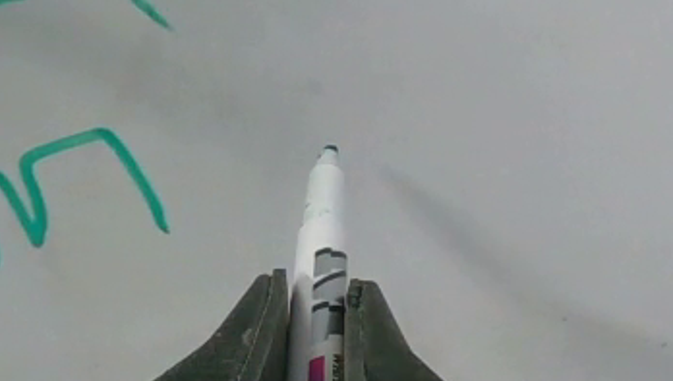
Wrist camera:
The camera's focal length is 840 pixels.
depth reading for pixel <459, 16> (centimetres) = 19
pixel <538, 316> depth (centimetres) = 24
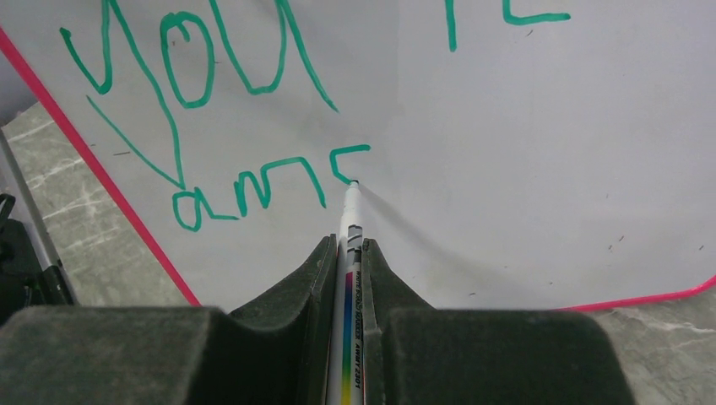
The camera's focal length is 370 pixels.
depth reading for pixel <29, 281> (centimetres) = 35
pixel <437, 230> depth (centimetres) = 21
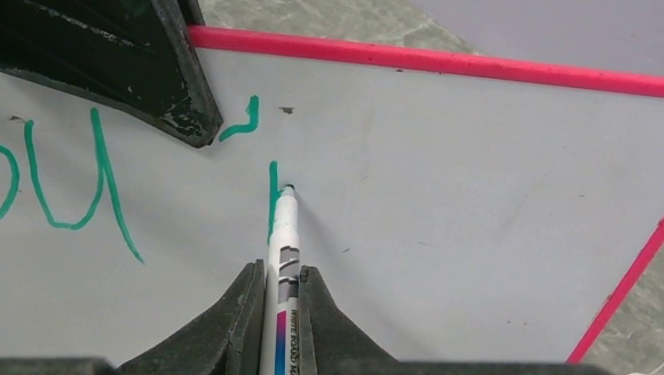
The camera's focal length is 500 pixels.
depth reading for pixel <358, 68> (centimetres) = 17
pixel <97, 172> depth (centimetres) = 18
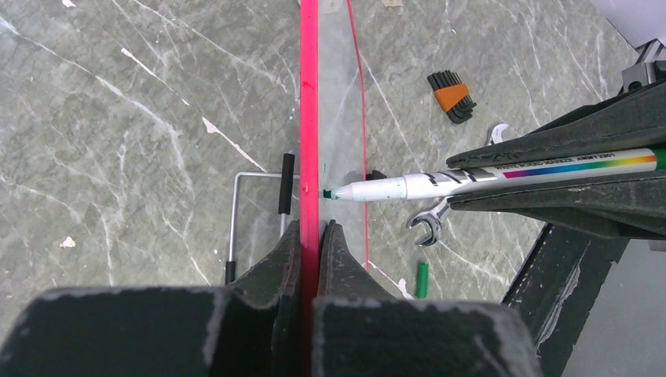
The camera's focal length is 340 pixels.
depth reading for pixel <96, 25> (centimetres) = 36
pixel <645, 18> depth (centimetres) = 59
